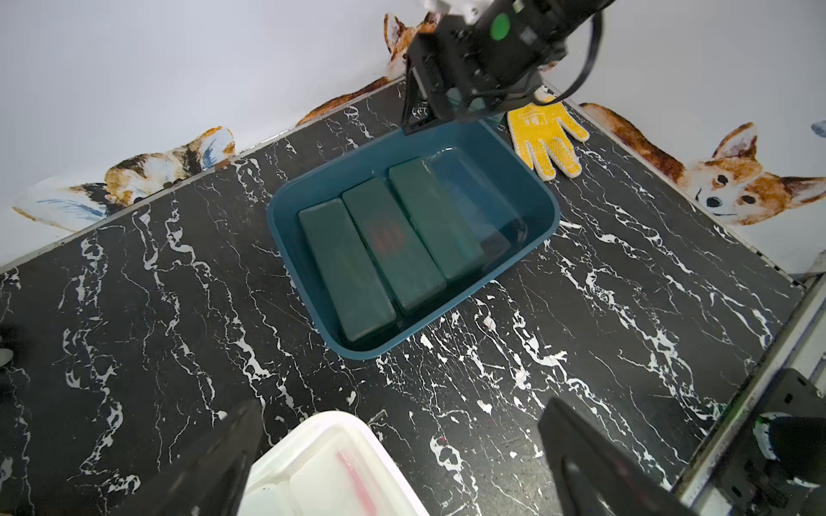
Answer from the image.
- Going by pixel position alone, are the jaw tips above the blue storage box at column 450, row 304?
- nope
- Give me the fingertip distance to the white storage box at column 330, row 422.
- 23.0 cm
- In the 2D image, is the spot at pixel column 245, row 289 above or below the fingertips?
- above
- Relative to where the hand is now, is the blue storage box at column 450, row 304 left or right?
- right
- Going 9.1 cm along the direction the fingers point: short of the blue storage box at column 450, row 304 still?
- yep
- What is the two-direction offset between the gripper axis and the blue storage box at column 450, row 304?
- right 5.3 cm; down 11.3 cm
